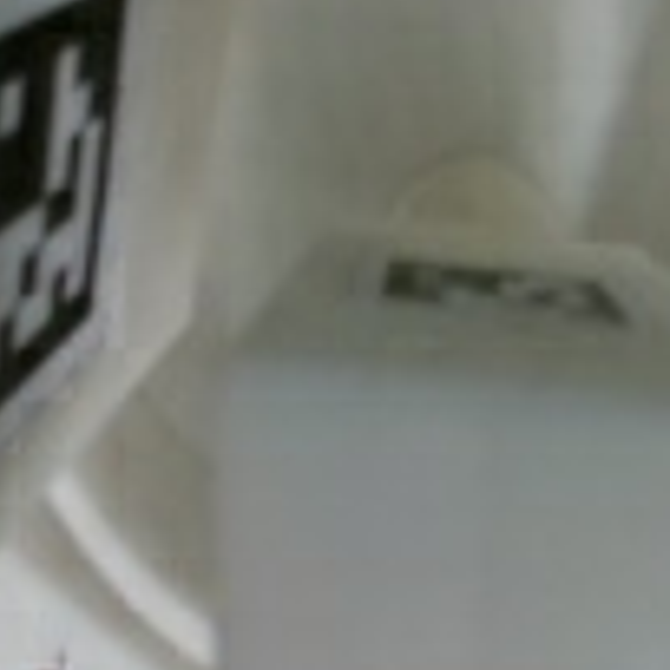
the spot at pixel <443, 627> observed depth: 0.062 meters
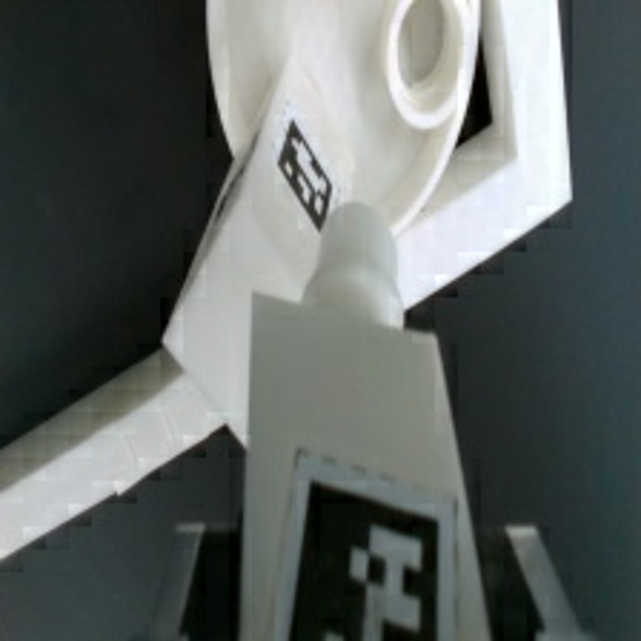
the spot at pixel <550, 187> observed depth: 0.188 meters
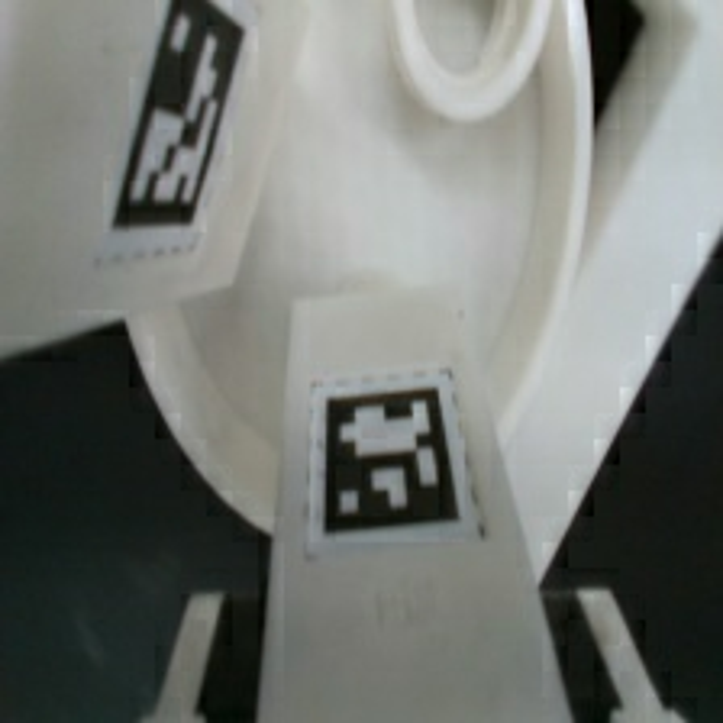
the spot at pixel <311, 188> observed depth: 0.138 meters
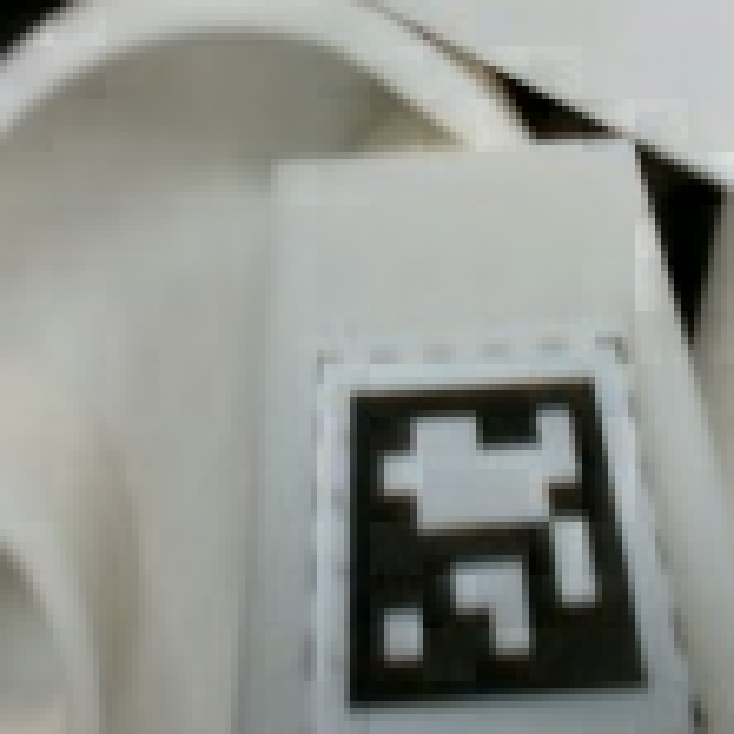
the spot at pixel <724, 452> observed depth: 0.130 meters
